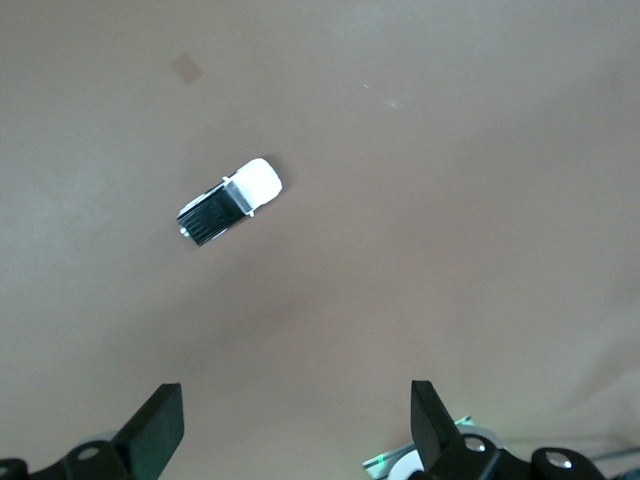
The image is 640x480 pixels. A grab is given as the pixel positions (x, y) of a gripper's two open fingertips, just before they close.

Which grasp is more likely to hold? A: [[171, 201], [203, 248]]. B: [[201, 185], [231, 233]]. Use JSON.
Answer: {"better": "B", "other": "off_balance"}

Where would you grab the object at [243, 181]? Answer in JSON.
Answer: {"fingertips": [[214, 176], [245, 223]]}

